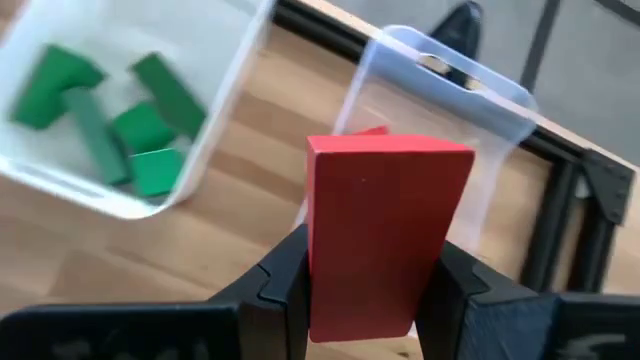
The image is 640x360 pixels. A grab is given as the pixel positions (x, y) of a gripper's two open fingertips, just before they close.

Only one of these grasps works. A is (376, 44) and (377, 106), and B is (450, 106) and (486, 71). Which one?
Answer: B

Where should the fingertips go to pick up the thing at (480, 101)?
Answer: [[480, 120], [506, 74]]

